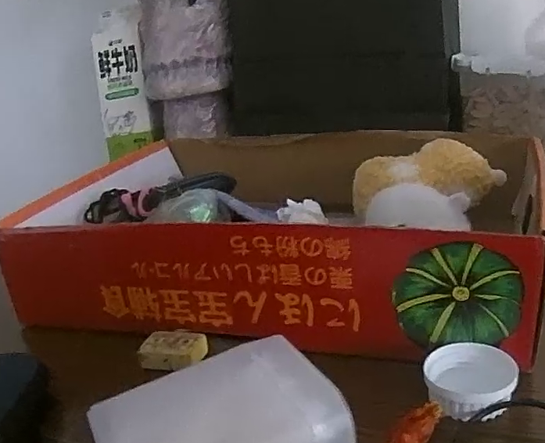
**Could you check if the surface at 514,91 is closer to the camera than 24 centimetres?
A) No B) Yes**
A

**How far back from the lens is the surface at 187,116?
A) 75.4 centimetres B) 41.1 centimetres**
A

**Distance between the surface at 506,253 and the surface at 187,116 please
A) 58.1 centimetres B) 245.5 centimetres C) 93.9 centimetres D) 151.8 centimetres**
A

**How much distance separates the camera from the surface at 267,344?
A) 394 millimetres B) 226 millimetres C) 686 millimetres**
B

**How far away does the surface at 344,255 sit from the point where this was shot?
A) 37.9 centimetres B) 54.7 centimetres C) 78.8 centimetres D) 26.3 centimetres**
D

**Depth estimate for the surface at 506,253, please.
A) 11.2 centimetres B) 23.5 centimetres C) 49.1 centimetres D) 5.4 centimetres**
B

